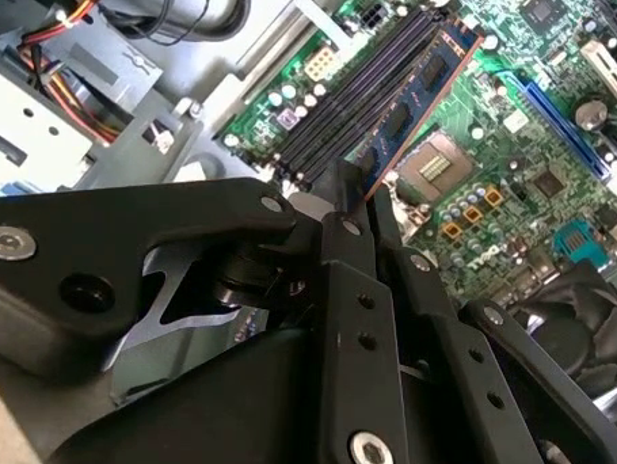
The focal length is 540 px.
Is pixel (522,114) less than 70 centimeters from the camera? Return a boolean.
True
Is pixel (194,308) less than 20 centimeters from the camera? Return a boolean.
True
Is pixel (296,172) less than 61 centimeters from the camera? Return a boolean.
True
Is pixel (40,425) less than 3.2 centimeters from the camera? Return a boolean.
False
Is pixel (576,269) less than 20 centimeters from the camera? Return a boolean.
False
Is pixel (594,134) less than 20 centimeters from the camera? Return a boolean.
False
